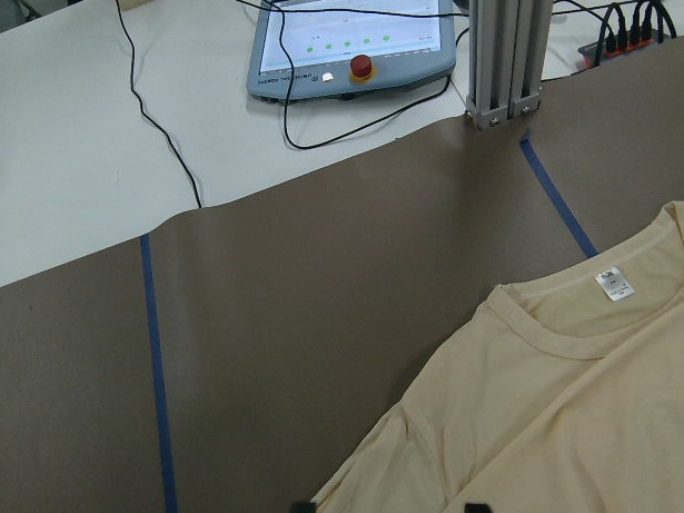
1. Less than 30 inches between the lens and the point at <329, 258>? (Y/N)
Y
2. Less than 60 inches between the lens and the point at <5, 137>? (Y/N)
Y
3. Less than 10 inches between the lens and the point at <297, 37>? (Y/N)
N
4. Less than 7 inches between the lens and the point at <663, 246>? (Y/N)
N
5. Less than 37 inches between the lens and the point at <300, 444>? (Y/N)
Y
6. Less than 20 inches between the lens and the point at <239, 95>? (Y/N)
N
